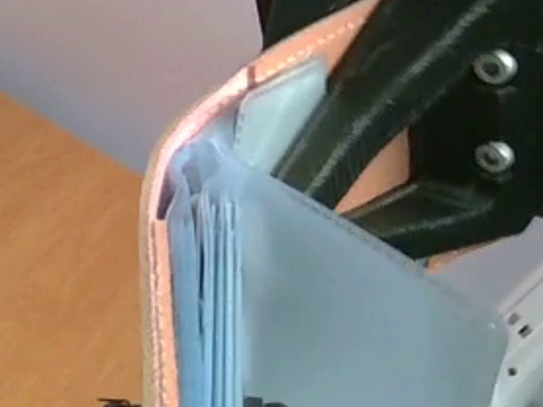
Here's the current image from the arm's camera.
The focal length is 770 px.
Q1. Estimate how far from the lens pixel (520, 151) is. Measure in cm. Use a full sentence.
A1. From the lens, pixel (520, 151) is about 16.1 centimetres away.

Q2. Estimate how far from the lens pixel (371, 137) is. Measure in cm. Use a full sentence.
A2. Along the camera's viewing axis, pixel (371, 137) is 13.3 centimetres out.

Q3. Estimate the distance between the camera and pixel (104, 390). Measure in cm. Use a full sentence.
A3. The picture puts pixel (104, 390) at a depth of 58.6 centimetres.

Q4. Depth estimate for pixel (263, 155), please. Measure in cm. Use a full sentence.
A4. From the look of it, pixel (263, 155) is 12.7 centimetres from the camera.

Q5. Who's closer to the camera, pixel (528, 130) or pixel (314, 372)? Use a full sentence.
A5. Between pixel (528, 130) and pixel (314, 372), the lens is nearest to pixel (314, 372).

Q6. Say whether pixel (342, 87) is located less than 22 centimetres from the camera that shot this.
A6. Yes

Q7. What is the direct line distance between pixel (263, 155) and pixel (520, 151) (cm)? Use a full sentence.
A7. Measured in 3D, the distance from pixel (263, 155) to pixel (520, 151) is 6.2 centimetres.

